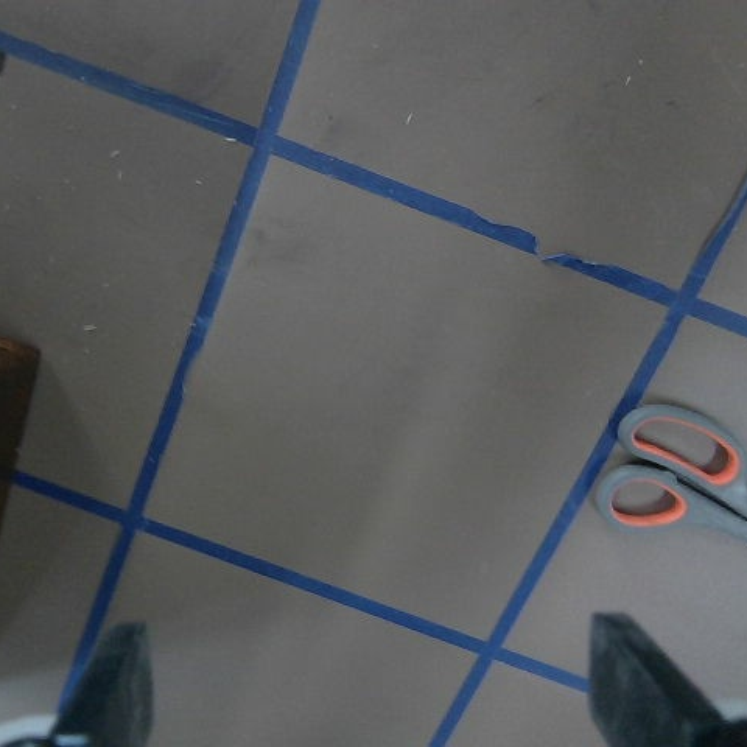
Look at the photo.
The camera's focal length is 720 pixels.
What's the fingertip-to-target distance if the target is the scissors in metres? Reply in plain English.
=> The straight-line distance between the gripper tips and the scissors is 0.331 metres.
